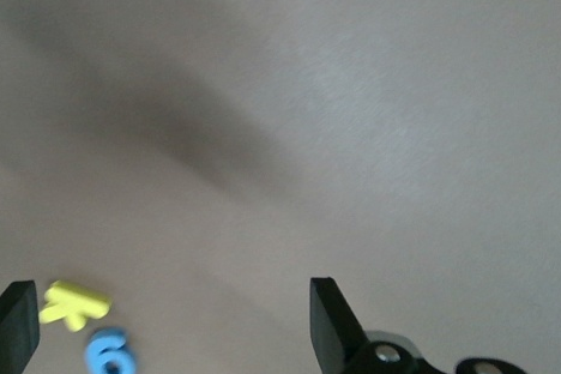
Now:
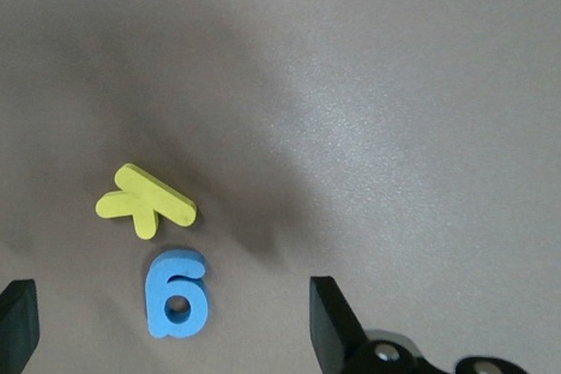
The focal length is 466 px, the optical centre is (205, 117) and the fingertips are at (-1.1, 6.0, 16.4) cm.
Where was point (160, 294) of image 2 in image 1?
[96, 363]
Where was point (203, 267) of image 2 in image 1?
[124, 338]
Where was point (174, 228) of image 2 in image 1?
[98, 316]
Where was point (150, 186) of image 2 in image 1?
[73, 295]
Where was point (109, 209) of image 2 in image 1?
[47, 316]
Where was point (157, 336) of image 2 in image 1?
out of view
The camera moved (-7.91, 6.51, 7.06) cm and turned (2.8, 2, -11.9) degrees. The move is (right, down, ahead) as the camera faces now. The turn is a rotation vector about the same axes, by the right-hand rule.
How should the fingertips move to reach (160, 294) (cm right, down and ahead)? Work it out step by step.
Same point in image 1: (96, 363)
Lens distortion: small
Corrected for the turn = (96, 363) rotated by (-2.8, -2, 11.9) degrees = (23, 365)
Parallax in x = 23 − 160 = -137 px
Pixels from centre = 23 − 205 = -182 px
Depth = (focal length × move right − pixels from centre × move ahead) / parallax = (466 × (-7.91) − (-182) × 7.06) / (-137) = (-3686.06 − (-1284.92)) / (-137) = -2401.14 / (-137) = 17.5 cm
Right of the camera = (x − centre x) × depth / focal length = (160 − 205) × 17.5 / 466 = -1.7 cm
Down from the camera = (y − centre y) × depth / focal length = (294 − 117) × 17.5 / 466 = 6.6 cm
From the fingertips = (right, down, depth) − fingertips = (-1.7, 6.6, 17.5) − (-1.1, 6.0, 16.4) = (-0.6, 0.6, 1.1) cm
Between the fingers? maybe
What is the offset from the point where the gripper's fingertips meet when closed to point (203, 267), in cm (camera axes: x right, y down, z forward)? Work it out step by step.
Same point in image 1: (124, 338)
Lens distortion: small
Corrected for the turn = (124, 338) rotated by (-2.8, -2, 11.9) degrees = (57, 344)
Parallax in x = 57 − 203 = -146 px
Pixels from centre = 57 − 205 = -148 px
Depth = (focal length × move right − pixels from centre × move ahead) / parallax = (466 × (-7.91) − (-148) × 7.06) / (-146) = (-3686.06 − (-1044.88)) / (-146) = -2641.18 / (-146) = 18.1 cm
Right of the camera = (x − centre x) × depth / focal length = (203 − 205) × 18.1 / 466 = -0.1 cm
Down from the camera = (y − centre y) × depth / focal length = (267 − 117) × 18.1 / 466 = 5.8 cm
From the fingertips = (right, down, depth) − fingertips = (-0.1, 5.8, 18.1) − (-1.1, 6.0, 16.4) = (1.0, -0.2, 1.7) cm
Between the fingers? no
